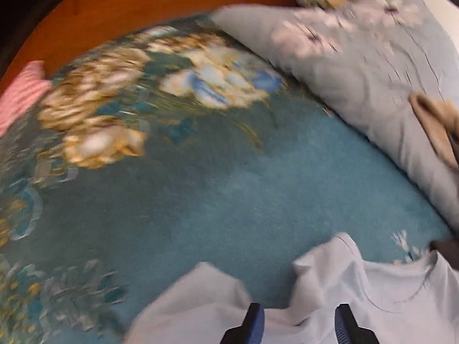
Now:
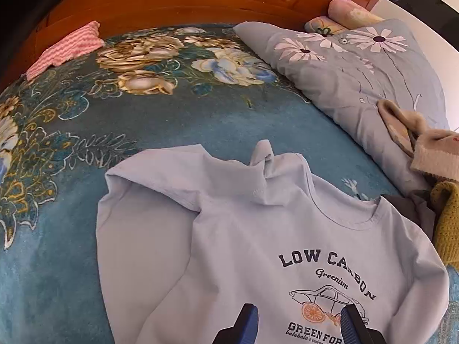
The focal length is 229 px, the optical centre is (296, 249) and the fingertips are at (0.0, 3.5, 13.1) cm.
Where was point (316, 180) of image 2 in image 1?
[368, 267]
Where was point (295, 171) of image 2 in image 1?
[346, 271]
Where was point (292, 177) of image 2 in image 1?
[343, 281]
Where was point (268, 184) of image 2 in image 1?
[317, 312]
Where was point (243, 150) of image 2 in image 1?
[267, 242]
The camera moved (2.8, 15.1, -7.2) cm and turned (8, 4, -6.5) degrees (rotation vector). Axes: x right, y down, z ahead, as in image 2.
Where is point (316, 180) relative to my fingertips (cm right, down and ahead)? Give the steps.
In image 1: (368, 267)
Lens distortion: small
With the camera's turn undone = (368, 267) rotated by (-8, -4, 6.5) degrees = (348, 306)
Parallax in y = 306 - 180 = 126 px
Pixels from centre = 306 - 249 = 57 px
Depth = (focal length × move down - pixels from centre × move ahead) / parallax = (229 × 15.1 - 57 × (-7.2)) / 126 = (3457.9 - (-410.4)) / 126 = 3868.3 / 126 = 30.7 cm
Right of the camera ≈ 2.9 cm
Down from the camera ≈ -9.6 cm
Offset = (right, down, depth) - fingertips = (2.9, -9.6, 30.7) - (0.0, 3.5, 13.1) = (2.9, -13.1, 17.6) cm
Between the fingers? no
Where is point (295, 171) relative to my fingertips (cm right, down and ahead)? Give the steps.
In image 1: (346, 271)
Lens distortion: small
With the camera's turn undone = (346, 271) rotated by (-8, -4, 6.5) degrees = (326, 308)
Parallax in y = 308 - 171 = 137 px
Pixels from centre = 308 - 249 = 59 px
Depth = (focal length × move down - pixels from centre × move ahead) / parallax = (229 × 15.1 - 59 × (-7.2)) / 137 = (3457.9 - (-424.8)) / 137 = 3882.7 / 137 = 28.3 cm
Right of the camera ≈ -0.1 cm
Down from the camera ≈ -10.1 cm
Offset = (right, down, depth) - fingertips = (-0.1, -10.1, 28.3) - (0.0, 3.5, 13.1) = (-0.1, -13.6, 15.2) cm
Between the fingers? no
